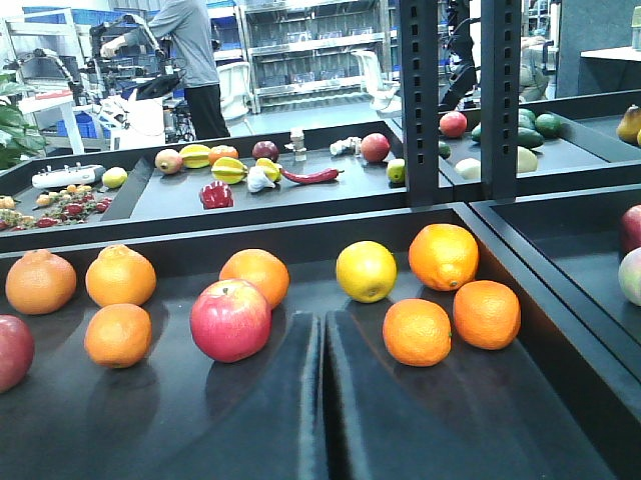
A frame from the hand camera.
Tell me the distance from the camera to pixel (446, 355). In mm, please. Reply in plain English. -> About 532 mm.
What is the distance between the camera and pixel (54, 303), in mm? Reply in plain English. -> Roughly 757 mm.
Measure how far pixel (44, 221) and pixel (446, 355) are from each other. In mm, please. Reply in plain English. -> Looks like 893 mm.
checking depth order, pixel (48, 167) or pixel (362, 204) nearer the camera? Reply in plain English. -> Pretty sure it's pixel (362, 204).
Order pixel (148, 246) and pixel (615, 38) by distance to the camera: which is closest? Reply in plain English. -> Going with pixel (148, 246).
what is distance of pixel (44, 221) to the camera
In mm, please. Reply in plain English. -> Approximately 1053 mm.
